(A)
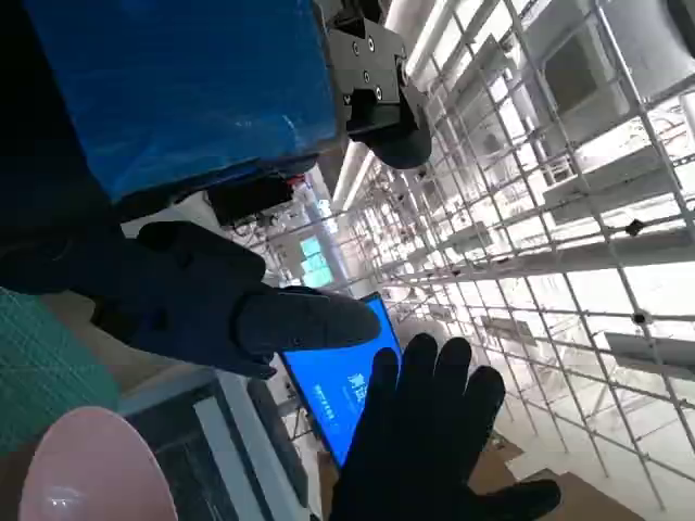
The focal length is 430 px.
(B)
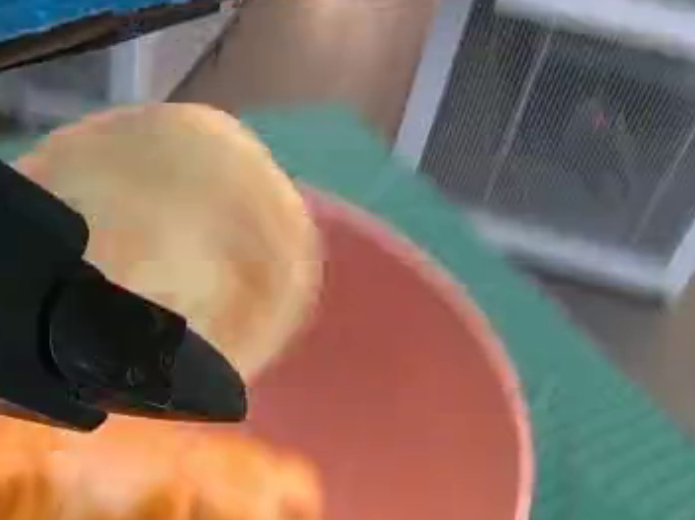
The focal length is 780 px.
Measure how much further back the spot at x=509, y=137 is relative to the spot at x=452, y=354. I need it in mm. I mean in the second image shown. 960mm.
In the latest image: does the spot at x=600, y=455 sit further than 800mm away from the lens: No.
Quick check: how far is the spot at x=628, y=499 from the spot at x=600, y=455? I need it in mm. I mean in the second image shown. 22mm.
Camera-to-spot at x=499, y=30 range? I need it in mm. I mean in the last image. 1125mm.
